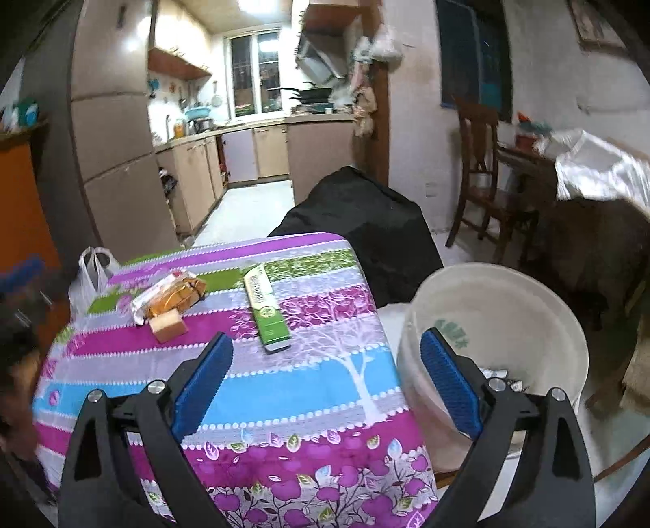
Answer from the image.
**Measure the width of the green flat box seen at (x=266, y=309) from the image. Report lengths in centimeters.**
Approximately 3.6 cm.

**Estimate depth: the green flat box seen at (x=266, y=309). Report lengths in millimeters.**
315 mm from the camera.

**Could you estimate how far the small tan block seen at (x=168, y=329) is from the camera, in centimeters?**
Depth: 28.8 cm.

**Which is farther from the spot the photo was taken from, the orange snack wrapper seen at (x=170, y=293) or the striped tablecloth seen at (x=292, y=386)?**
the orange snack wrapper

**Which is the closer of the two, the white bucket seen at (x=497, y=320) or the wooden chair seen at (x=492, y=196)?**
The white bucket is closer.

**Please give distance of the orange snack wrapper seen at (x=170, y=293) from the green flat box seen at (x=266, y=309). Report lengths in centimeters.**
Best guess: 16.8 cm.

